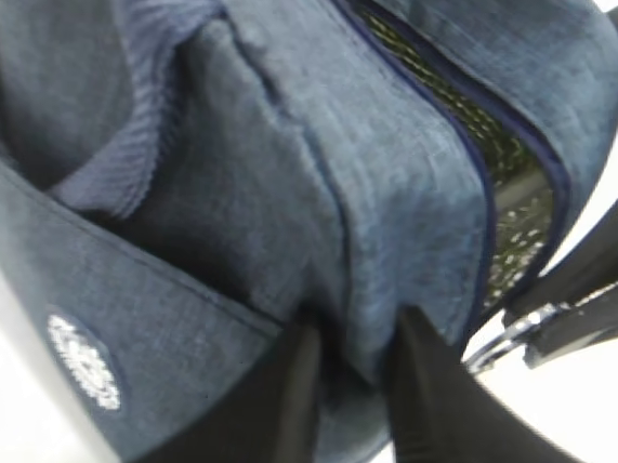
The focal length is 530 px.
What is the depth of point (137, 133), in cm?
10.7
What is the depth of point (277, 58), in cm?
9.2
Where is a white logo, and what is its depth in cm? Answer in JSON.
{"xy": [81, 359], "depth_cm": 16.1}
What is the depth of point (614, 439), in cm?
25.9
